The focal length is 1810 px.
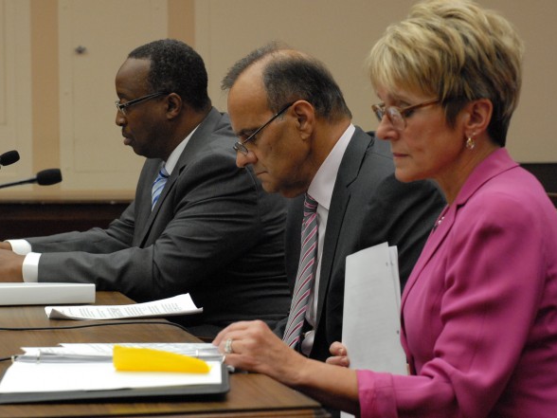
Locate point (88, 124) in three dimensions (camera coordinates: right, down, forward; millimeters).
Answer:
(-1439, -639, 13689)

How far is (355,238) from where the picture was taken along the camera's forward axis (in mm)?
4304

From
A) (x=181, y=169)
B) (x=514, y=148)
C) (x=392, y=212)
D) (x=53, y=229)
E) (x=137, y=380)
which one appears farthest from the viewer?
(x=514, y=148)

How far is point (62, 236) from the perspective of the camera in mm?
6872

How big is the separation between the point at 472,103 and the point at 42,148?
10747 mm

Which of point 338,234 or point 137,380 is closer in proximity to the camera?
point 137,380

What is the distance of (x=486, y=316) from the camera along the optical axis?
2734 mm

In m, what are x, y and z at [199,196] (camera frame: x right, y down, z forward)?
(-0.25, -0.04, 5.81)

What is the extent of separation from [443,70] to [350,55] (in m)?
11.8

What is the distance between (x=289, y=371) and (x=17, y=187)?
1097 cm

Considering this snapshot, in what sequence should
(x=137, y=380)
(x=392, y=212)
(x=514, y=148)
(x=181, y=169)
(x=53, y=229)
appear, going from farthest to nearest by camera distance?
(x=514, y=148) > (x=53, y=229) > (x=181, y=169) > (x=392, y=212) > (x=137, y=380)

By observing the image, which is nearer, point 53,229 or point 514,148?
point 53,229

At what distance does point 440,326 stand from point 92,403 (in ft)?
2.21

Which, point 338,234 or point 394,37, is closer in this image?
point 394,37

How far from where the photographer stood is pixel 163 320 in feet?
13.8

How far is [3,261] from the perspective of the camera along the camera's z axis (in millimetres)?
5411

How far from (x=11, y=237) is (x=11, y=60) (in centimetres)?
259

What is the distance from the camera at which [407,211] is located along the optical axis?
14.0ft

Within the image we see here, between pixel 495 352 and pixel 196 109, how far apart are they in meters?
3.88

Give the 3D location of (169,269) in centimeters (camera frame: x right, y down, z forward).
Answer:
(-33, 19, 552)

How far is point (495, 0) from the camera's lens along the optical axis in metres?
15.2

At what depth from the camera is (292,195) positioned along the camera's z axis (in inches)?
190

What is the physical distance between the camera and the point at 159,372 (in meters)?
2.78
